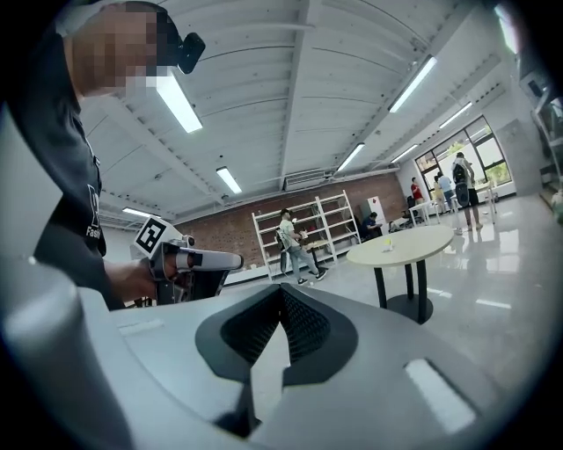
Roughly how far is the point at column 193, row 169 from the point at column 383, row 156 in the actual scene?
Approx. 6.03 m.

how about the point at column 359, row 167, is it farther than 3 m from the camera
Yes.

What's the depth of the point at column 200, row 187 in this frame?
Approx. 2.85 m.

